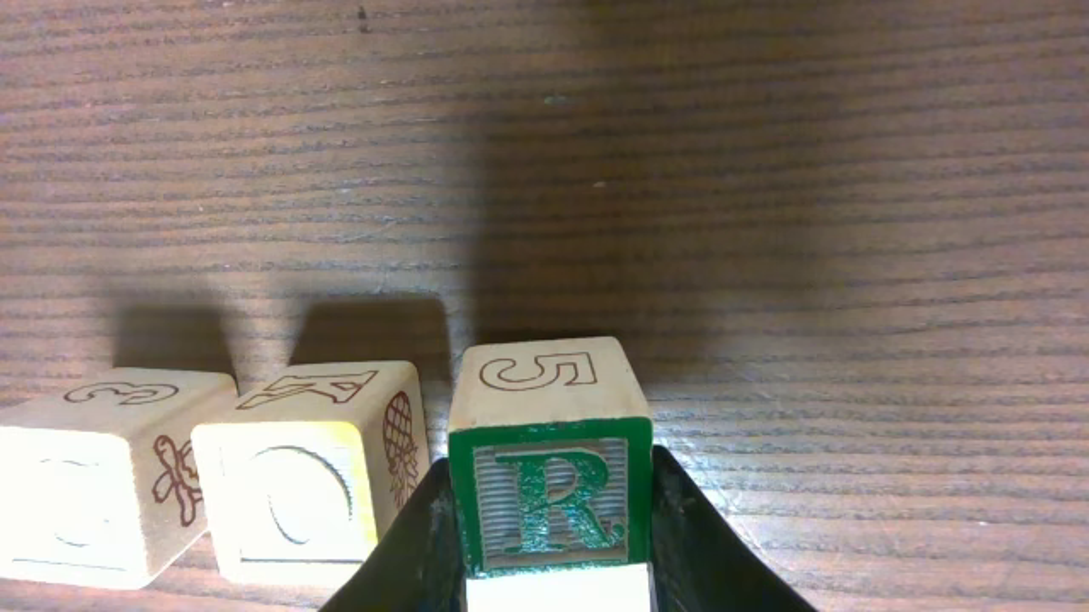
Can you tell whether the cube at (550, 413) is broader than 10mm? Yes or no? Yes
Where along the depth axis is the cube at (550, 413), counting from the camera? 79mm
